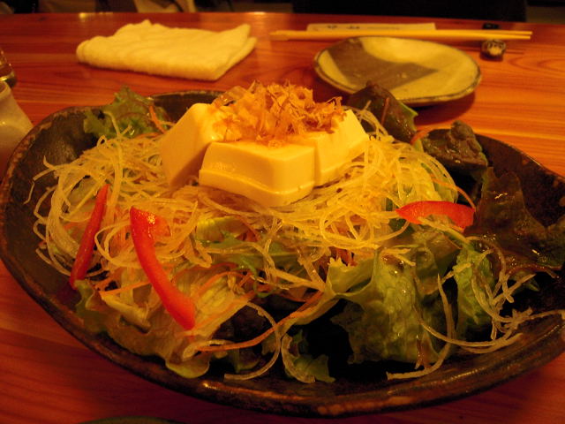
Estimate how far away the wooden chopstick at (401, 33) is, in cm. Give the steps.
Endpoints: (270, 35), (531, 35)
Physical size ≈ 24.7 cm
Size in pixels = 531 − 270 = 261 px
Focal length ≈ 460 px
Distance from the camera = focal length × physical size / size in pixels = 460 × 24.7 / 261 = 43.5 cm
